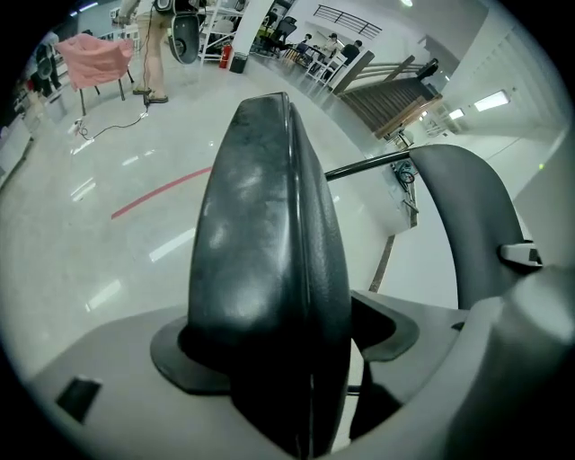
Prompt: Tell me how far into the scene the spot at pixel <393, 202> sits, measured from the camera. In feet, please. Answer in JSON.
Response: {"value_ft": 4.2}

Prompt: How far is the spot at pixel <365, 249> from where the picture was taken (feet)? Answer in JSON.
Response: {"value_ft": 3.9}

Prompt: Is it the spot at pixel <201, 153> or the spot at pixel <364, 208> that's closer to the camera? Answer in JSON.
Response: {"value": "spot at pixel <201, 153>"}

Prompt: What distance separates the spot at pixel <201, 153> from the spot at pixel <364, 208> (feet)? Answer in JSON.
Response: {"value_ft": 5.2}

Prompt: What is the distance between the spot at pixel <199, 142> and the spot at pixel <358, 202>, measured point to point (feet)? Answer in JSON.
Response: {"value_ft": 5.1}

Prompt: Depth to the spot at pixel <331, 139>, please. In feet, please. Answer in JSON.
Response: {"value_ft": 4.5}

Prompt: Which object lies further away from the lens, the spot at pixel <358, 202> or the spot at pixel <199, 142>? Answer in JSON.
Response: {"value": "spot at pixel <358, 202>"}

